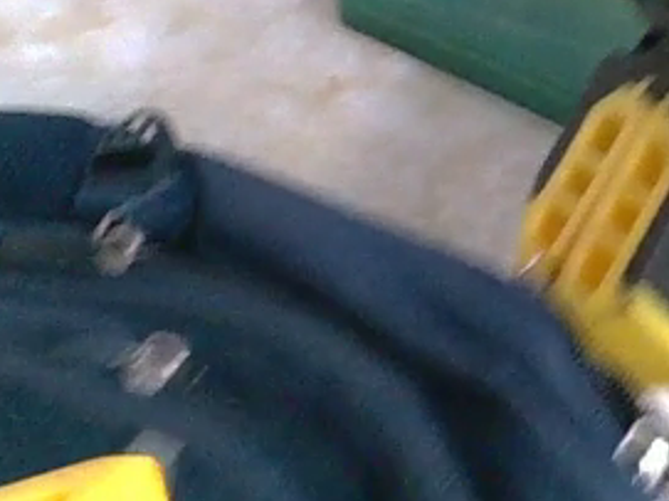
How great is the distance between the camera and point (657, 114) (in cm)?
18.5

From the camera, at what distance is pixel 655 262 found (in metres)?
0.174

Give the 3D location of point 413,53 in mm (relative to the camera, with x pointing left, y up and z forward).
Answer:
(-37, 93, 451)

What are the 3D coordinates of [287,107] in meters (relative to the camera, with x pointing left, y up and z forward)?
(0.020, 0.065, 0.443)

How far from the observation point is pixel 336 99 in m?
0.444

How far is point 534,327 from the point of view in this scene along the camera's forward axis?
0.641 feet

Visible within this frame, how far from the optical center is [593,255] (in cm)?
19.2

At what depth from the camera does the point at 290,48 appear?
0.464 meters

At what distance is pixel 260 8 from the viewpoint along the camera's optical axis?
479 millimetres

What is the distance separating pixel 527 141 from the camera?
422mm

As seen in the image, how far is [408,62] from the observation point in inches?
17.81

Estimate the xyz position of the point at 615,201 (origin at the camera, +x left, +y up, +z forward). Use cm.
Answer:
(-5.6, 1.0, 18.9)
